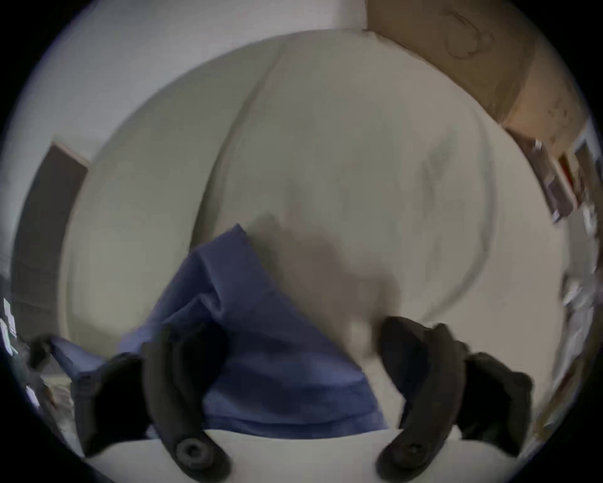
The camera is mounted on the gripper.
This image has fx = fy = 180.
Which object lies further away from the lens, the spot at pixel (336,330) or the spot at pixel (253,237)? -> the spot at pixel (253,237)
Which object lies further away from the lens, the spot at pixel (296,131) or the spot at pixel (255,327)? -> the spot at pixel (296,131)
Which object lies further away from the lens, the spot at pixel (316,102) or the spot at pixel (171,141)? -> the spot at pixel (171,141)
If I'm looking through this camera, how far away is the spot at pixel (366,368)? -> roughly 8.0 cm
